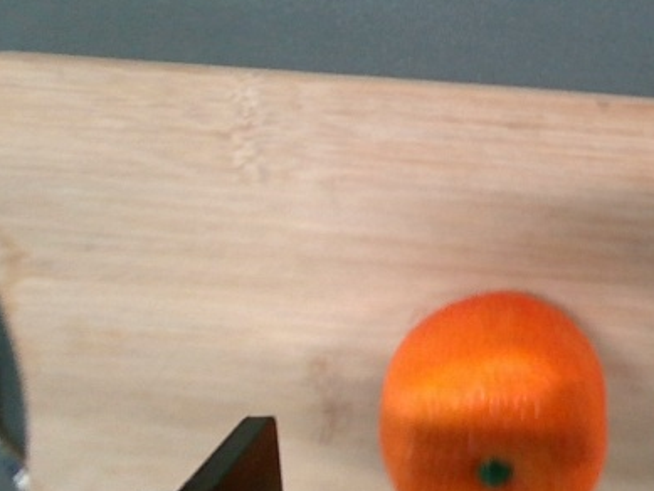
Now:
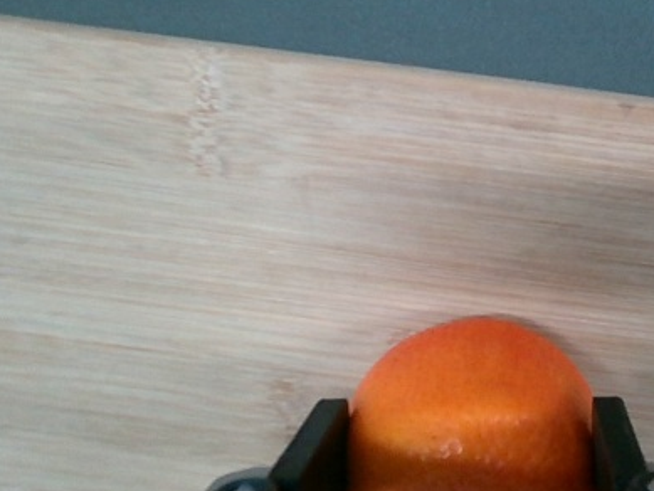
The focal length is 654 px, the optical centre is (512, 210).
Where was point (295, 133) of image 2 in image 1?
[322, 142]
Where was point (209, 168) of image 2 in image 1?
[249, 176]
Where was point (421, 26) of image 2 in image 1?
[425, 45]
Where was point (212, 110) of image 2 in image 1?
[251, 126]
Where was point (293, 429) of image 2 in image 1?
[330, 402]
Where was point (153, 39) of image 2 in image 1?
[198, 68]
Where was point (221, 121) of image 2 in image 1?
[258, 135]
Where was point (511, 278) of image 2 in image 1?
[513, 258]
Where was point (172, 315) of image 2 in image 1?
[221, 306]
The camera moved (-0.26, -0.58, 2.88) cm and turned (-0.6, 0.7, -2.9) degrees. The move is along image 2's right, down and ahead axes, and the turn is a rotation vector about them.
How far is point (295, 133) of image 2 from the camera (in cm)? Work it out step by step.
In image 1: (322, 142)
Lens distortion: small
Corrected for the turn = (322, 142) rotated by (0.6, -0.7, 2.9) degrees = (317, 125)
Parallax in x = 317 - 295 = 22 px
Pixels from centre = 317 - 512 = -195 px
Depth = (focal length * move right - pixels from centre * move ahead) / parallax = (654 * (-0.26) - (-195) * 2.88) / 22 = (-170.04 - (-561.6)) / 22 = 391.56 / 22 = 17.8 cm
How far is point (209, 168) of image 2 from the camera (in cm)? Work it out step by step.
In image 1: (249, 176)
Lens distortion: small
Corrected for the turn = (249, 176) rotated by (0.6, -0.7, 2.9) degrees = (242, 155)
Parallax in x = 242 - 209 = 33 px
Pixels from centre = 242 - 512 = -270 px
Depth = (focal length * move right - pixels from centre * move ahead) / parallax = (654 * (-0.26) - (-270) * 2.88) / 33 = (-170.04 - (-777.6)) / 33 = 607.56 / 33 = 18.4 cm
